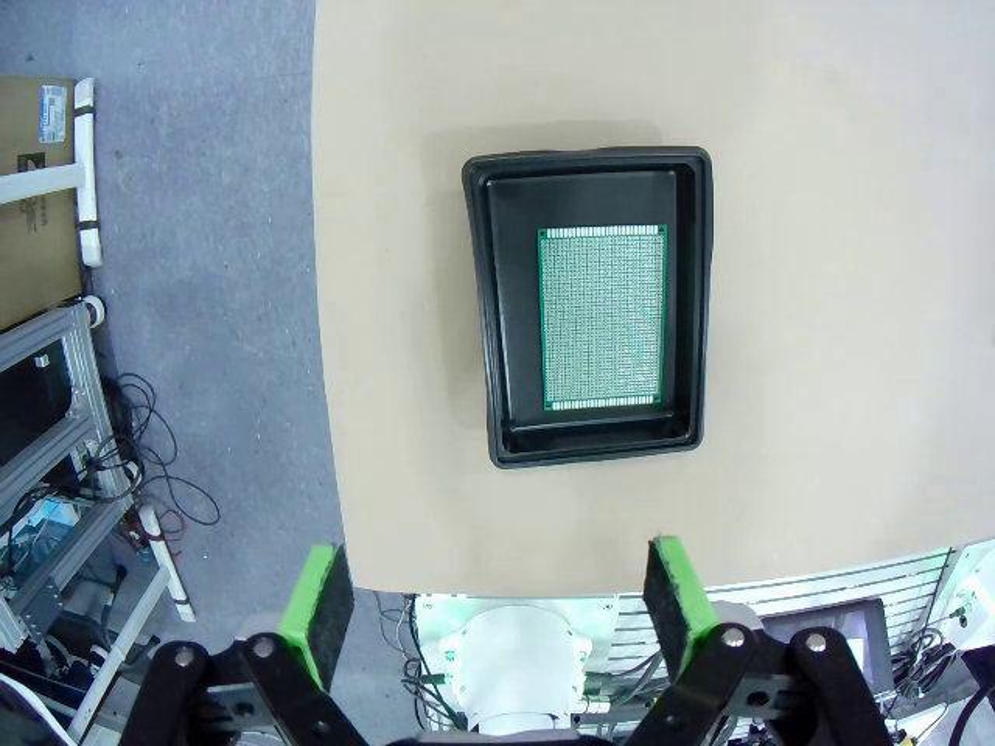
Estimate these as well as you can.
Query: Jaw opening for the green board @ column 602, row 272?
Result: About 8.0 centimetres.
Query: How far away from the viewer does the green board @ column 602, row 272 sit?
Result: About 33.8 centimetres.
